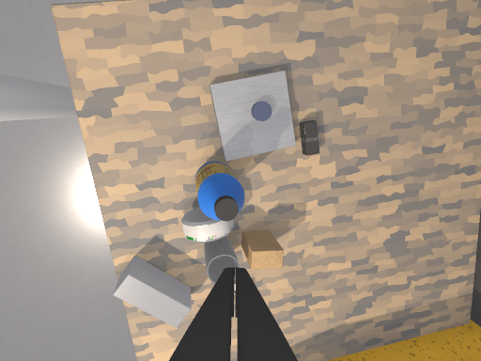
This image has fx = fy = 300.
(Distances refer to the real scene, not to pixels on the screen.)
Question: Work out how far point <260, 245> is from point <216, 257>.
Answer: 0.08 m

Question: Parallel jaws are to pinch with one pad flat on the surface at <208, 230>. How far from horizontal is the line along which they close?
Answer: 86°

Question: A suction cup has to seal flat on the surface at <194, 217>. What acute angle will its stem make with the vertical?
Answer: 90°

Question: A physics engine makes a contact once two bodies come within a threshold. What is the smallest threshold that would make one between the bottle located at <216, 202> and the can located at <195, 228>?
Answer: 0.01 m

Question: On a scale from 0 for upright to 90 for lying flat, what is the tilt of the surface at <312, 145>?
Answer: 89°

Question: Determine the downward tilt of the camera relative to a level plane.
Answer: 73°

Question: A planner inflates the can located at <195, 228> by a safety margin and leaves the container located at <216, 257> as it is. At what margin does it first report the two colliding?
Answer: 0.02 m

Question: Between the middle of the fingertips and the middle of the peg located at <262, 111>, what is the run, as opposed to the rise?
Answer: 0.14 m

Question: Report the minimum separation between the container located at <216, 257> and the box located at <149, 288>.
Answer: 0.07 m

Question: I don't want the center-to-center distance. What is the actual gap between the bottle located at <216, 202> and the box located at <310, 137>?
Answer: 0.14 m

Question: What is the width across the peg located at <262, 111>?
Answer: 0.03 m

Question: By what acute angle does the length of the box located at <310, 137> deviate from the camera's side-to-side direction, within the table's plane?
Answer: 80°

